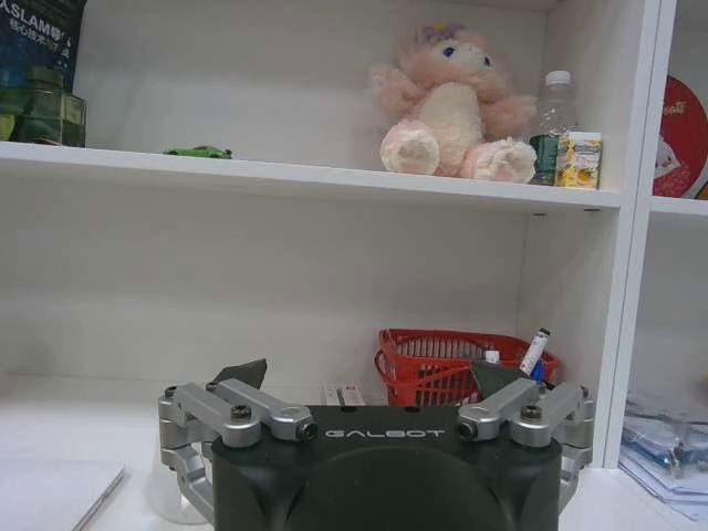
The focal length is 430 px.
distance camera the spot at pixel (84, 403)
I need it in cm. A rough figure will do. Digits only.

63

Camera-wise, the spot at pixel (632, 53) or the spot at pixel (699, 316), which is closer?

spot at pixel (632, 53)

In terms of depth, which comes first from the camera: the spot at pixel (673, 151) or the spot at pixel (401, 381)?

spot at pixel (401, 381)

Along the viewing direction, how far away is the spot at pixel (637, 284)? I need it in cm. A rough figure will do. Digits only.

53

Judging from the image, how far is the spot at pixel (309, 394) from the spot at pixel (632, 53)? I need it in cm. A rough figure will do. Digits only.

66

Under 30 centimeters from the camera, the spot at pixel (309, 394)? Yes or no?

No

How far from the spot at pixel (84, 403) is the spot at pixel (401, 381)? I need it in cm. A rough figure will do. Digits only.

46

